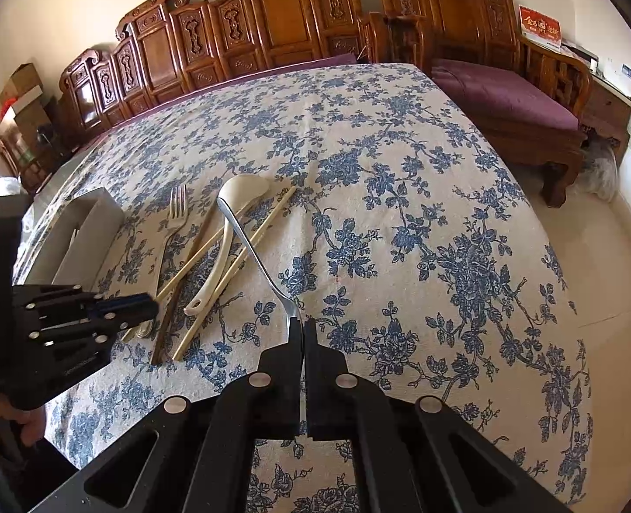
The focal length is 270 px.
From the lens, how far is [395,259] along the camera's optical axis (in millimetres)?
200

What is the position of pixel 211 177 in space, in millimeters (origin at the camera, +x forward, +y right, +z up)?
(313, -131, 101)

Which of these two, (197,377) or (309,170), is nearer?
(197,377)

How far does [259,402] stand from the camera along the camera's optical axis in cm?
7.1

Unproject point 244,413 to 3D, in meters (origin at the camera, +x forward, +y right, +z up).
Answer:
(0.062, -0.019, -0.042)

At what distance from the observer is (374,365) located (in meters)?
0.16

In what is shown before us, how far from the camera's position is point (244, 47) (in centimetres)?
96.3

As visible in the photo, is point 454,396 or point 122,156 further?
point 122,156

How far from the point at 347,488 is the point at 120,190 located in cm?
49.7

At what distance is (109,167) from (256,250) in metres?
0.52

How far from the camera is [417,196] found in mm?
235

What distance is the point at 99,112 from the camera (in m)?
1.15

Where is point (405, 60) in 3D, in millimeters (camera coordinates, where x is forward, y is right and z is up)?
(668, 301, 634)

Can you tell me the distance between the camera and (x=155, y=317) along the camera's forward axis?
0.20 meters

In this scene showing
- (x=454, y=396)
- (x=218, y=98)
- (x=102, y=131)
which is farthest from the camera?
(x=102, y=131)

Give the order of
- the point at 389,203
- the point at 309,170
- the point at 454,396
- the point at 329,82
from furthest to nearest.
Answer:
the point at 329,82 → the point at 309,170 → the point at 389,203 → the point at 454,396

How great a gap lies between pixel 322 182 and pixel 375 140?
101 mm

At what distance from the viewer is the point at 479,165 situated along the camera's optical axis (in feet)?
0.83

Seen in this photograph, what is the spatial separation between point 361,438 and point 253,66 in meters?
1.40

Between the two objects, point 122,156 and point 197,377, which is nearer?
point 197,377

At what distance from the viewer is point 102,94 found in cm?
106.9

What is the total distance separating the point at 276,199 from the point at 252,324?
0.427 ft

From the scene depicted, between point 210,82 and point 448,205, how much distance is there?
136.9cm
